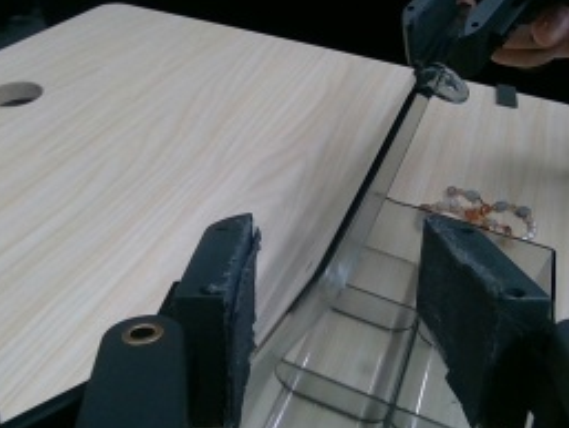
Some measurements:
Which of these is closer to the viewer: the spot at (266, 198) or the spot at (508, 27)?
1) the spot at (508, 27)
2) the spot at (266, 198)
1
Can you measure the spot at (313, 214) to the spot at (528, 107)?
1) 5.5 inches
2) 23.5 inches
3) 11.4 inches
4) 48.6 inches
3
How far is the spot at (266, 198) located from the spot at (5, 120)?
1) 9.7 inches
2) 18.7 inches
1
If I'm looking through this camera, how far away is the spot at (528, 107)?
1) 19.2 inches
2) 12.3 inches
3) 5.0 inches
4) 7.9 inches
1
